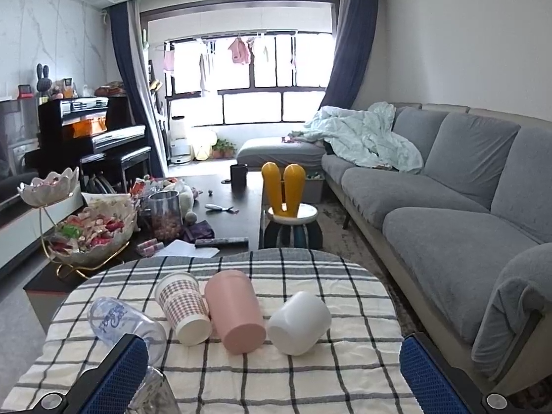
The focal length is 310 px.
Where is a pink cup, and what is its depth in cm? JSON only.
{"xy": [234, 309], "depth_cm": 38.7}
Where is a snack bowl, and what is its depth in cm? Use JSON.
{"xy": [47, 191], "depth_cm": 61.5}
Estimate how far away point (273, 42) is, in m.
3.70
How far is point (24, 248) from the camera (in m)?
1.49
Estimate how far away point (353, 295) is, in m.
0.50
